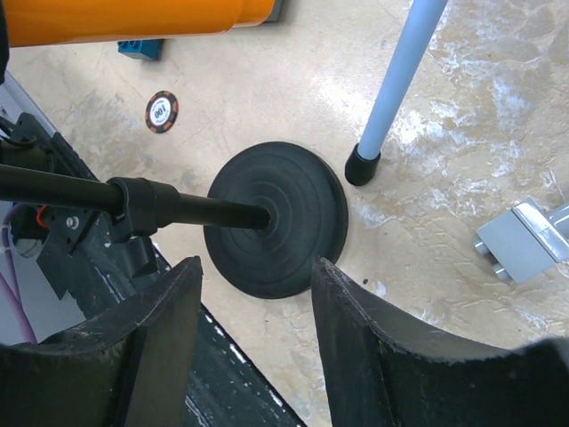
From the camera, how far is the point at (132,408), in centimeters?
6.8
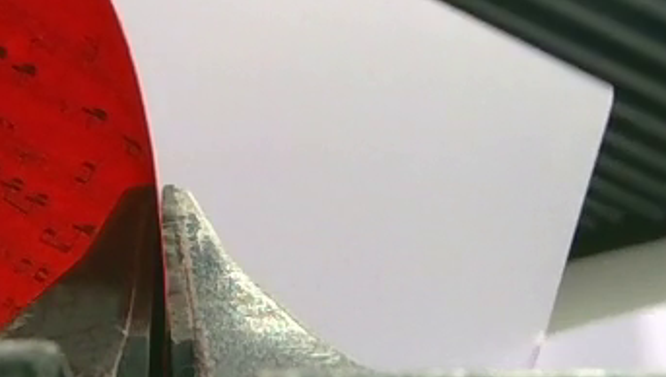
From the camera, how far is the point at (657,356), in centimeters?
64.3
